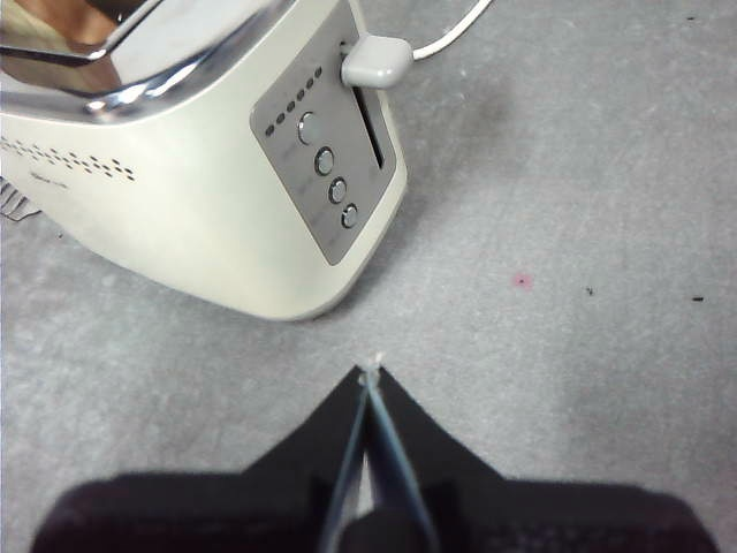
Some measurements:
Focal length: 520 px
Q1. Putting the toaster seen at (192, 137) and the button seen at (324, 160) in a lunchbox without changing their sideways order in the image, on which side does the button seen at (324, 160) end up: right or left?
A1. right

Q2. If the image is split into two equal columns numbered 0 and 1 from the left, which holds the toaster seen at (192, 137), column 0 or column 1?
A2. column 0

